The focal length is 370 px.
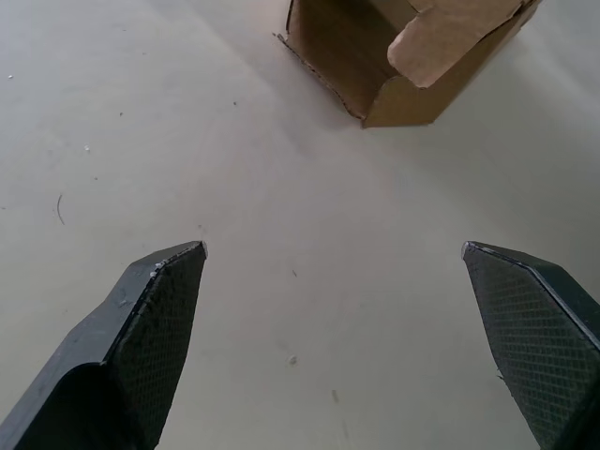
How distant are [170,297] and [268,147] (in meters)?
0.10

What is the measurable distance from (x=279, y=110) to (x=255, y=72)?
0.02m

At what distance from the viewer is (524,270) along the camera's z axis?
0.08 meters

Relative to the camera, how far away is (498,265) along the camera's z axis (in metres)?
0.09

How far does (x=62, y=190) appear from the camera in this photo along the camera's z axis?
0.14 m

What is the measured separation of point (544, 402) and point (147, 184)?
0.14 metres

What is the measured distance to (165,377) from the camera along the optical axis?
0.249 ft

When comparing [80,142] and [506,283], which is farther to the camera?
[80,142]

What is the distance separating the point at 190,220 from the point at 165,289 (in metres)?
0.07

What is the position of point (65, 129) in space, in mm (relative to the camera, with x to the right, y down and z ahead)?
(-96, -38, 148)

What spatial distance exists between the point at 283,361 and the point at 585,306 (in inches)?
3.43

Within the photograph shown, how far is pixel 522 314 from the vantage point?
7.6 centimetres

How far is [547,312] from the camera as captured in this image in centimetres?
6.9

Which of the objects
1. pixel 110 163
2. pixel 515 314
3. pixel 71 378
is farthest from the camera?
pixel 110 163

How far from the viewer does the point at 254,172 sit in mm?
160

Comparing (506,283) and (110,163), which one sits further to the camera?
(110,163)

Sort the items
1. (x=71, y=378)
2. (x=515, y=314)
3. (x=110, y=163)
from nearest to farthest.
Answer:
(x=71, y=378)
(x=515, y=314)
(x=110, y=163)

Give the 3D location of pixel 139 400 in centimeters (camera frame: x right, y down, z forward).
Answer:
(-2.9, 3.2, 6.6)

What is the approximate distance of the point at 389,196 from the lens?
0.17m

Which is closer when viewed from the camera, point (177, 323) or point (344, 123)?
point (177, 323)

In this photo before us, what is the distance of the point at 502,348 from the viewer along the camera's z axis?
3.31 inches

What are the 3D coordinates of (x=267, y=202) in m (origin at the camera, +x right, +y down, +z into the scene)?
(-0.014, -0.009, 0.156)
